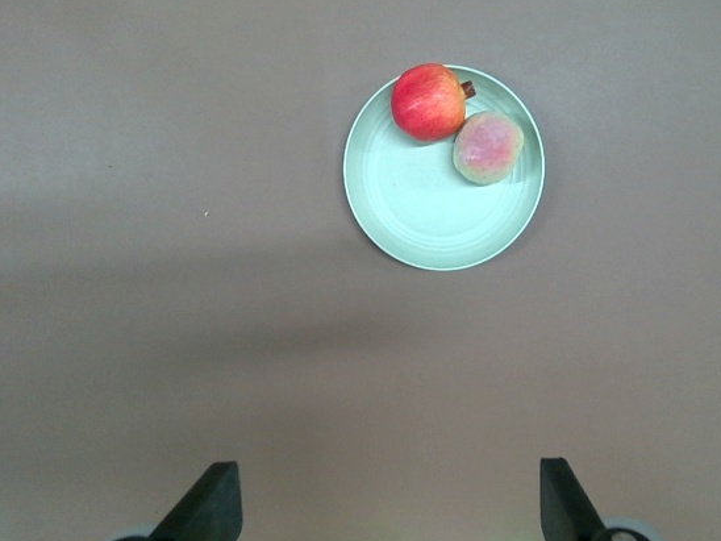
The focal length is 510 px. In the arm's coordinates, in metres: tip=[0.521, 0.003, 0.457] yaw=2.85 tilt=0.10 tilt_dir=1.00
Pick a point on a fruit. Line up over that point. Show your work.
Fruit: pixel (428, 96)
Going straight down, the gripper lands at: (421, 252)
Error right in the picture ≈ 0.010 m
Error up in the picture ≈ 0.166 m
Picture right, in the arm's axes = (cos(yaw), sin(yaw)) = (cos(2.85), sin(2.85)) = (-0.958, 0.287)
Picture up, in the arm's axes = (-sin(yaw), cos(yaw)) = (-0.287, -0.958)
Move = error right * picture right + error up * picture up = 0.010 * (-0.958, 0.287) + 0.166 * (-0.287, -0.958) = (-0.057, -0.156) m
New position = tip + move = (0.521, 0.003) + (-0.057, -0.156) = (0.464, -0.153) m
Distance to move = sqrt((-0.057)^2 + (-0.156)^2) = 0.166 m
Lined up already (within 0.02 m)? 0.166 >= 0.02, so no
